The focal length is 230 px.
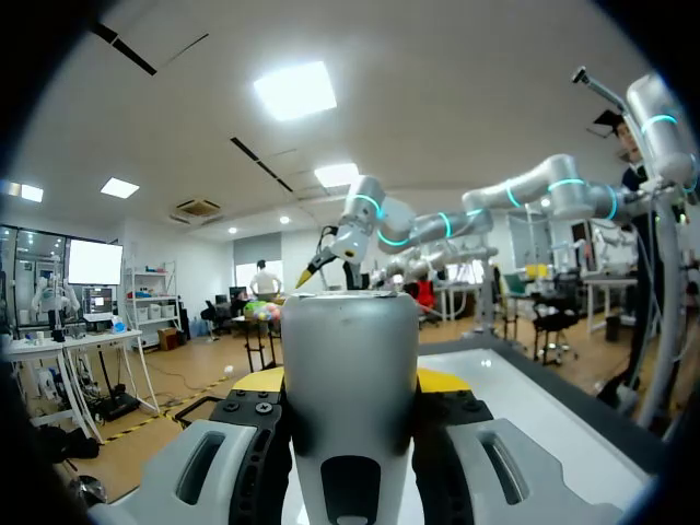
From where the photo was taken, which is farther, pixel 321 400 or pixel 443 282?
pixel 443 282

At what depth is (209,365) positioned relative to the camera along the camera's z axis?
2.541 meters

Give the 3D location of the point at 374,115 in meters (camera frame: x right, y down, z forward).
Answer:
(0.193, -1.571, 1.962)

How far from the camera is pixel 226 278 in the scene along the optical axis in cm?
533.1

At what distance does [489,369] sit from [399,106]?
90.44 inches

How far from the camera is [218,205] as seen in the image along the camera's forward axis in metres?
3.529

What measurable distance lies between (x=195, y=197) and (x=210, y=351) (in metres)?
2.599

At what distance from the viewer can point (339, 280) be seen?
4.832 metres

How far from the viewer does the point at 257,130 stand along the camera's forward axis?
1919 millimetres

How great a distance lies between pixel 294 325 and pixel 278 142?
273.0cm

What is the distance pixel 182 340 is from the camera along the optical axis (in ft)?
11.266

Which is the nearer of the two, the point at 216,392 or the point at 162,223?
the point at 216,392

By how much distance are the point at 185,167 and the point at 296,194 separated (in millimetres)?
1998

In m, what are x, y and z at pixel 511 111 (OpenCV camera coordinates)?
(1.683, -1.726, 1.622)

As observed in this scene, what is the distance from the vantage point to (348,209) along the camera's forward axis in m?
0.604

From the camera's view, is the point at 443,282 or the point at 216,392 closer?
the point at 216,392

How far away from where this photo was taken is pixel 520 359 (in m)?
0.473

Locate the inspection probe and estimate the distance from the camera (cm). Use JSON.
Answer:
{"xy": [350, 362], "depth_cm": 7.0}
